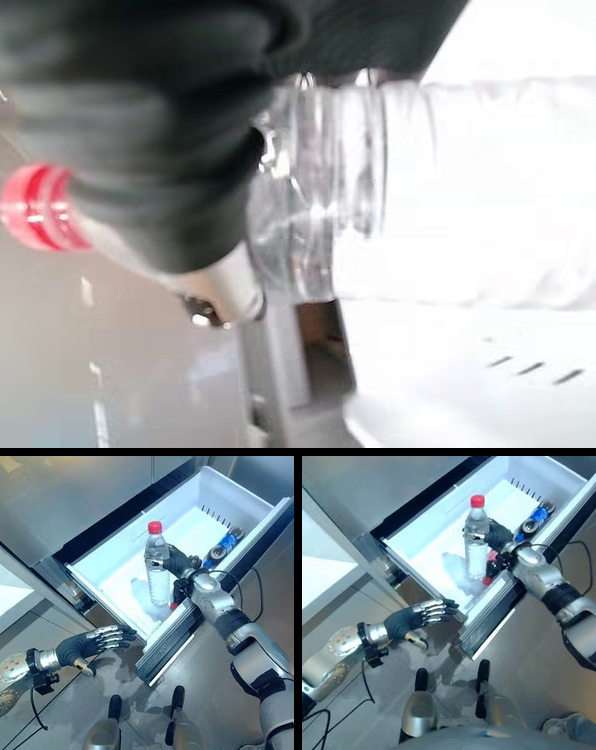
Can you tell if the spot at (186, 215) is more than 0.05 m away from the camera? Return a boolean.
true
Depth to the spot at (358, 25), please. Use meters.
about 0.079 m
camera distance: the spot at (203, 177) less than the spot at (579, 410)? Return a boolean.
true
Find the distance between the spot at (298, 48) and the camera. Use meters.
about 0.080 m
